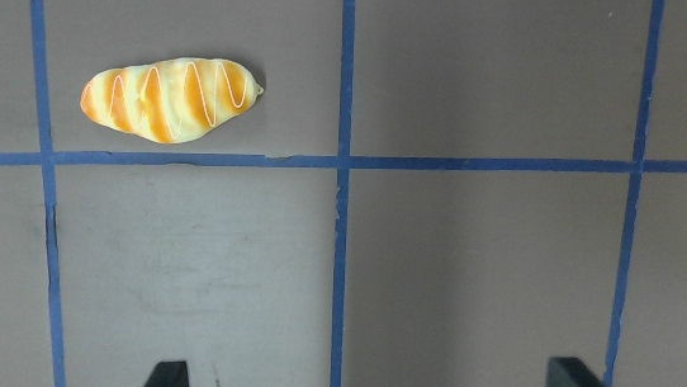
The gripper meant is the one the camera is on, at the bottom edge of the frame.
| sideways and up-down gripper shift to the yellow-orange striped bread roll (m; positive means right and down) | -0.134, -0.073 |
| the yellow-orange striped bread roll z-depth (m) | 0.435 |
